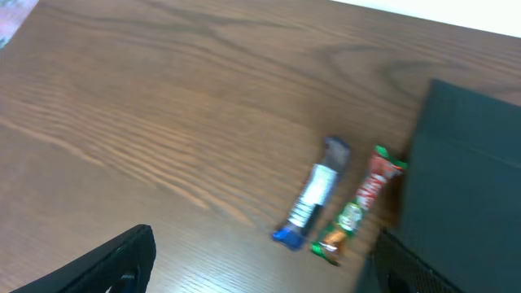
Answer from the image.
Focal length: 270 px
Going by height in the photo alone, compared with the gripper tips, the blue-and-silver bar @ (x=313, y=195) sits higher.
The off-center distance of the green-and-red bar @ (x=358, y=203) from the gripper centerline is 102 millimeters to the right.
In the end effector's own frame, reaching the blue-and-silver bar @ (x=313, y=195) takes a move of 56 millimeters to the right, 103 millimeters down and 166 millimeters forward.
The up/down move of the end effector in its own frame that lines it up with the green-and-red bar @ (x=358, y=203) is 104 millimeters down.
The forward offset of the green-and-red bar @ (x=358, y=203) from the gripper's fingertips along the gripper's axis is 155 millimeters.
